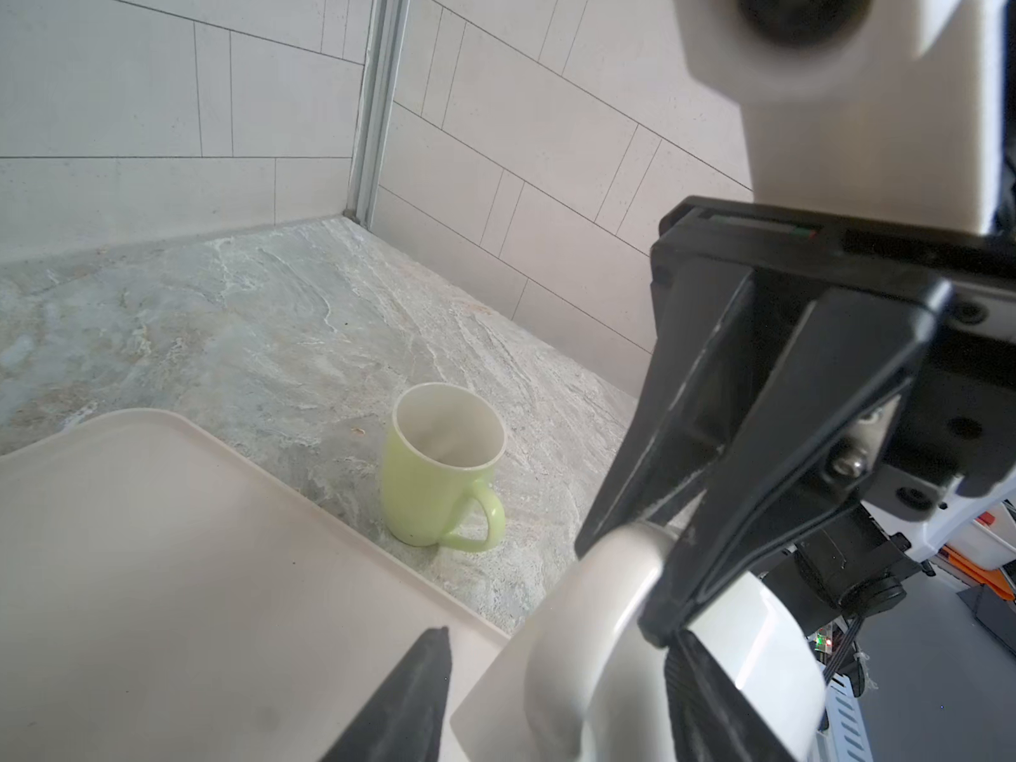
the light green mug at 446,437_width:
8.0 cm
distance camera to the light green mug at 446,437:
35.3 cm
